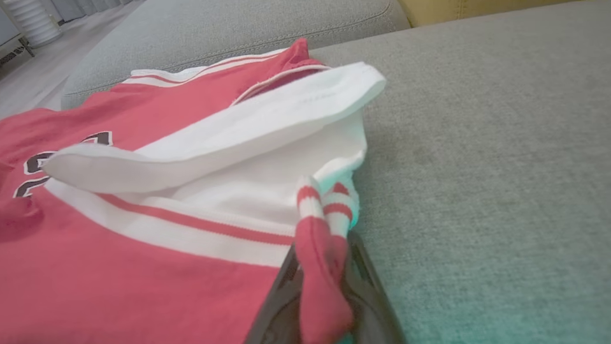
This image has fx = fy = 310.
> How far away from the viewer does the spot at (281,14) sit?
Approx. 0.463 meters.
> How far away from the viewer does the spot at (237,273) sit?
Approx. 0.099 meters.
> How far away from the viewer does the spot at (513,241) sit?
Approx. 0.091 meters.
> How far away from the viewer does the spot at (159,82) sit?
Approx. 0.255 meters.
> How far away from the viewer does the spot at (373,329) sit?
Approx. 0.061 meters.
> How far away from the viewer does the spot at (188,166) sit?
Approx. 0.127 meters.
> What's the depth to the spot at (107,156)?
Approx. 0.124 meters.
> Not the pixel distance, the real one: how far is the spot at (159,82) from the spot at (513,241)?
Approx. 0.255 meters.
